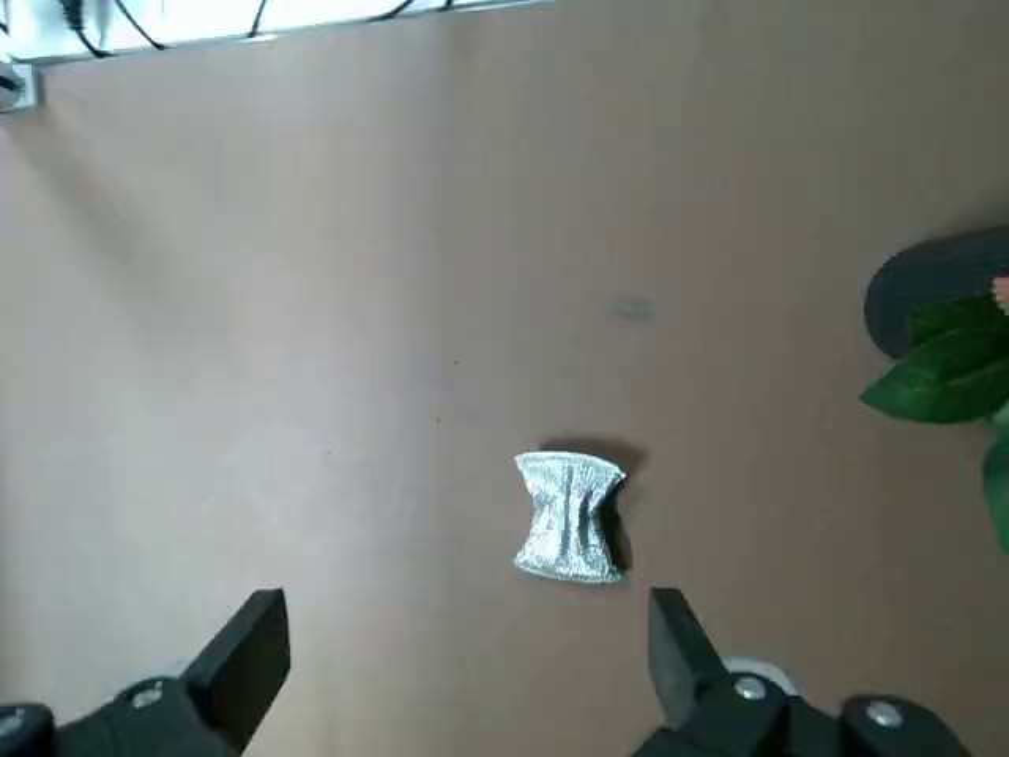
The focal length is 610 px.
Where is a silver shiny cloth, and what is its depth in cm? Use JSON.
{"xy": [569, 484], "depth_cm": 52.3}
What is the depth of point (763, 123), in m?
0.478
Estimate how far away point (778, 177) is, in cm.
48.0
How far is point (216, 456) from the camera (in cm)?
61.1
